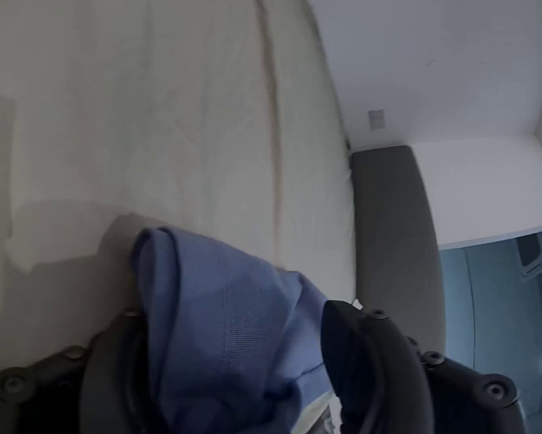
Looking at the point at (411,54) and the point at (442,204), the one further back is the point at (442,204).
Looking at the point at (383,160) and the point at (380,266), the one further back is the point at (383,160).
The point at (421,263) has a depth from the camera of 109 cm.
